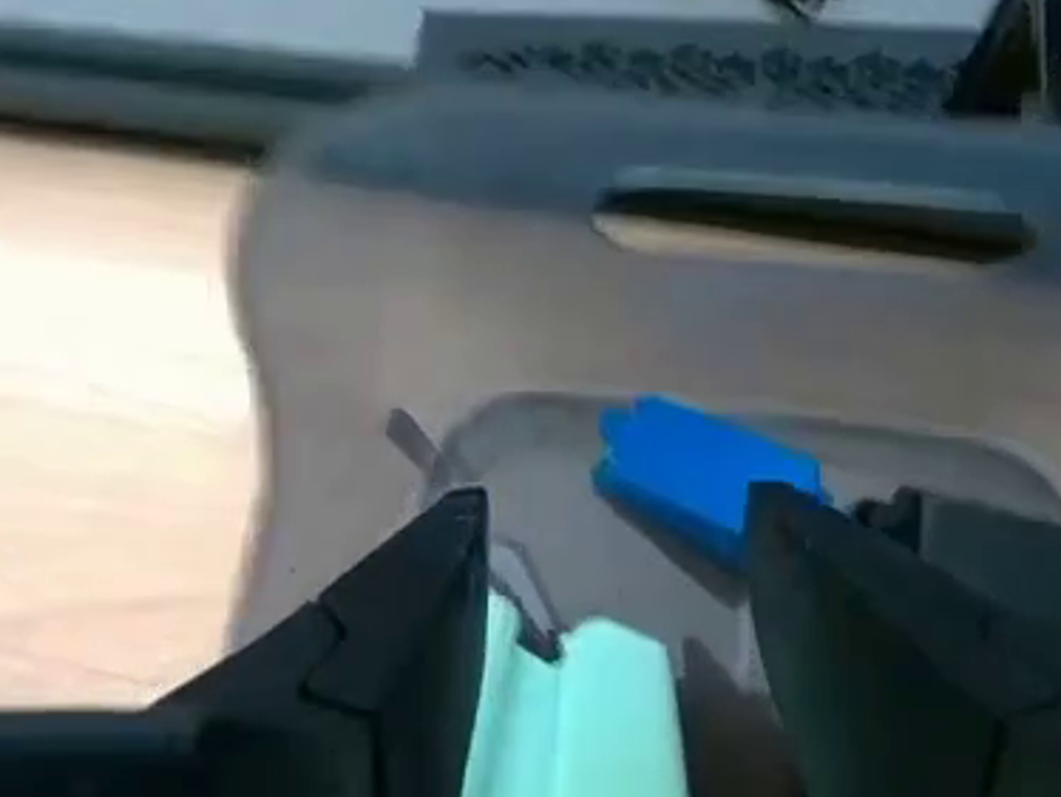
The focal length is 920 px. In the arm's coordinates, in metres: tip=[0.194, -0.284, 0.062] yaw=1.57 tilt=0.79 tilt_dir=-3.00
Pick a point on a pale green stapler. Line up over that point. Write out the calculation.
Pale green stapler: pixel (580, 727)
Where the gripper would land: (636, 611)
Gap right in the image ~ -0.007 m
Gap up in the image ~ -0.021 m
Image right, in the arm's axes = (cos(yaw), sin(yaw)) = (cos(1.57), sin(1.57)) = (0.001, 1.000)
Image up, in the arm's axes = (-sin(yaw), cos(yaw)) = (-1.000, 0.001)
Move = gap right * image right + gap up * image up = -0.007 * (0.001, 1.000) + (-0.021) * (-1.000, 0.001) = (0.021, -0.007) m
Target = tip + move = (0.194, -0.284) + (0.021, -0.007) = (0.215, -0.291) m
Length of the move = sqrt(0.021**2 + (-0.007)**2) = 0.022 m
Lined up to begin with (within 0.02 m)? 0.022 >= 0.02, so no
